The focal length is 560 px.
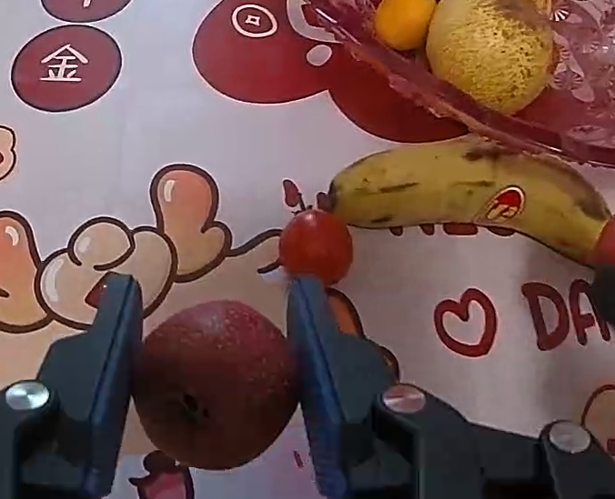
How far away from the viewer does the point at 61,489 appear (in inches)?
2.62

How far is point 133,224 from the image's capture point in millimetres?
209

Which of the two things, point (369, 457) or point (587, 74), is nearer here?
point (369, 457)

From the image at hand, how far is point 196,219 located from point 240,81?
0.276ft

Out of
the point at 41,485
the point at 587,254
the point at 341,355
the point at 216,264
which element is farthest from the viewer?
the point at 587,254

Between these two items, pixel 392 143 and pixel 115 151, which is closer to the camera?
pixel 115 151

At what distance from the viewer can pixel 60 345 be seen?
0.302 ft

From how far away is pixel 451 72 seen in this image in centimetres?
24.5

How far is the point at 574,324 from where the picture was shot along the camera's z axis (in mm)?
231

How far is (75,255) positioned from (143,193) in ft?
0.129

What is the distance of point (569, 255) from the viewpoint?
0.803 ft

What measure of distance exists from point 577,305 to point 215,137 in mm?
183

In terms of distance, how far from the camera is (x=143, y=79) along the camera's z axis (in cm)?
25.0

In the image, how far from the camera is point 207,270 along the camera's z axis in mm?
207

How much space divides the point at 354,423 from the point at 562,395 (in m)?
0.167

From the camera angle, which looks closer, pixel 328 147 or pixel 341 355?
pixel 341 355

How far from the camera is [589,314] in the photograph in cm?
23.6

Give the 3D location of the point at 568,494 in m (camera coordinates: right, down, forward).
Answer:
(0.037, 0.035, 0.067)

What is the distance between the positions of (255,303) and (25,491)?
142 millimetres

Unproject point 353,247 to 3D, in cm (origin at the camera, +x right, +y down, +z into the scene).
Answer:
(1.9, 0.0, 22.7)

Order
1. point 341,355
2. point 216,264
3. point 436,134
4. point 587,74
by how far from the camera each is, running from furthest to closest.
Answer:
point 587,74
point 436,134
point 216,264
point 341,355

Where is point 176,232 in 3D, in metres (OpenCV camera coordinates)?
(-0.051, -0.006, 0.212)

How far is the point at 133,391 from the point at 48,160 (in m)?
0.148
